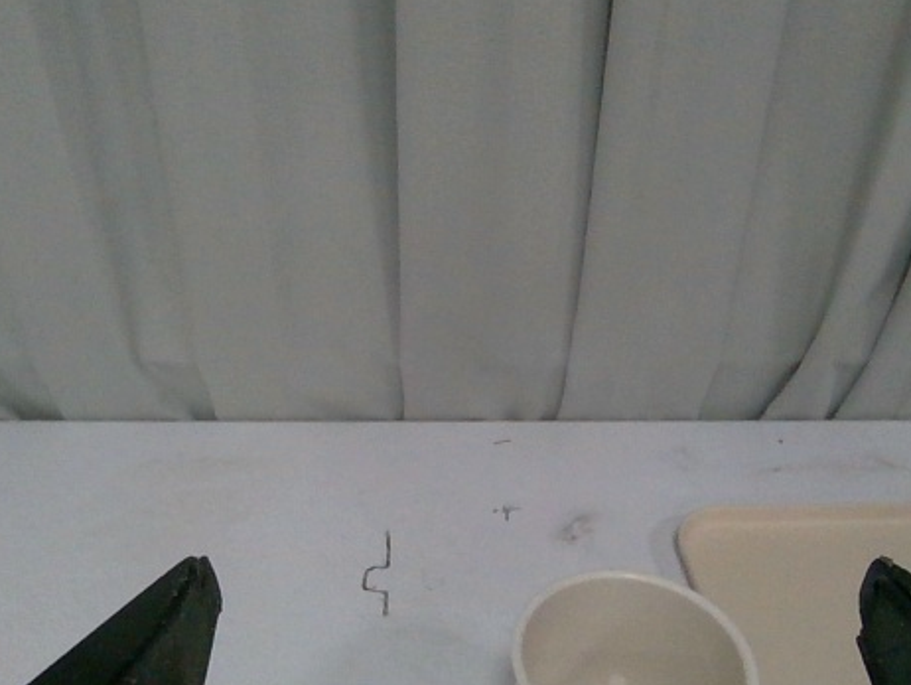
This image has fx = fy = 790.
Question: Along the direction of approach, how far does the mug lie ahead of the tips? I need it in inches.
Answer: Roughly 7.2 inches.

Question: Give the lateral move that would center the gripper on the mug. I need it in inches.
Answer: Right: 3.1 inches.

Question: wrist cam says up or down from the gripper's centerline for the mug?
Answer: Down.

